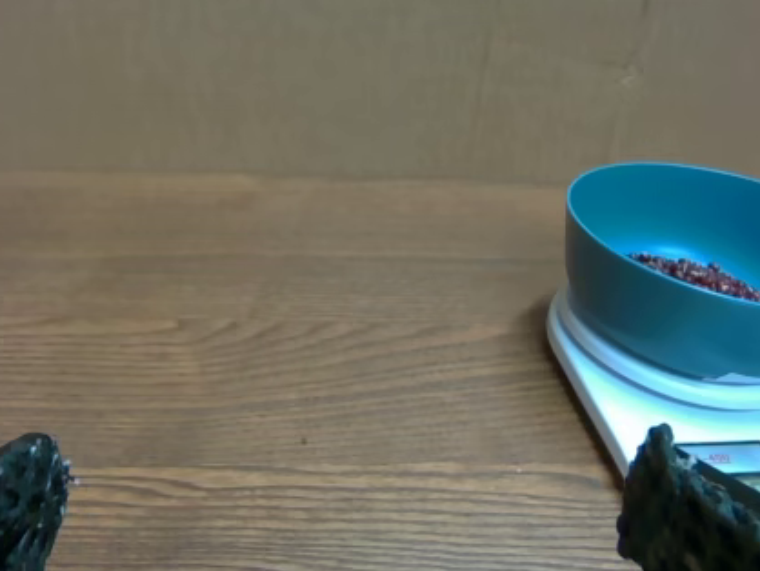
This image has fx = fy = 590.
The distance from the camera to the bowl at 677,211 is 399 mm.
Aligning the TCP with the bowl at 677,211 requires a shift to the right.
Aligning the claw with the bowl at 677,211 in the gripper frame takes 219 mm to the right and 74 mm down.
